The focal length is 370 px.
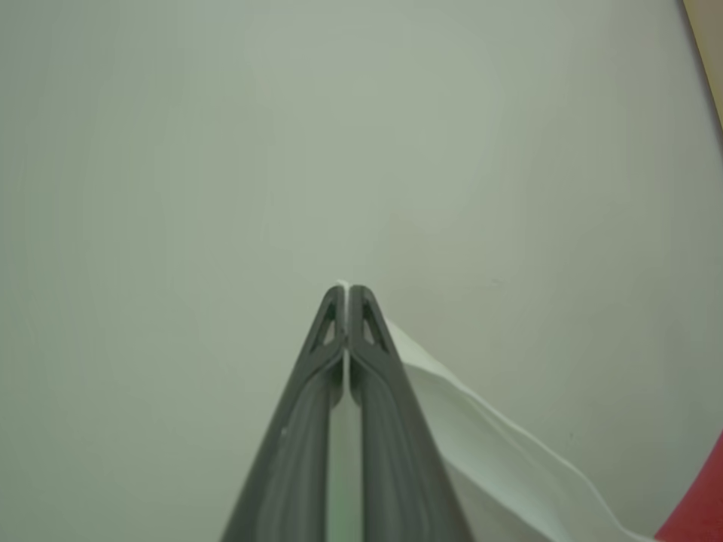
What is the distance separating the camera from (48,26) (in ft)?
1.30

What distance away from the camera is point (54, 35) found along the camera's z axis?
400 millimetres

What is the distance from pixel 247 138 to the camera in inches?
18.79

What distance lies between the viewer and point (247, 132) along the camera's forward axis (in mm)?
476

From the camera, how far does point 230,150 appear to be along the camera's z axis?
469 mm

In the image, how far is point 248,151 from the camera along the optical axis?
1.561 feet

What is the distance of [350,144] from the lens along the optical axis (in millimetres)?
521

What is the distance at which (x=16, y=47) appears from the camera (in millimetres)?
385

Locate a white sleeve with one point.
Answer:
(484,460)
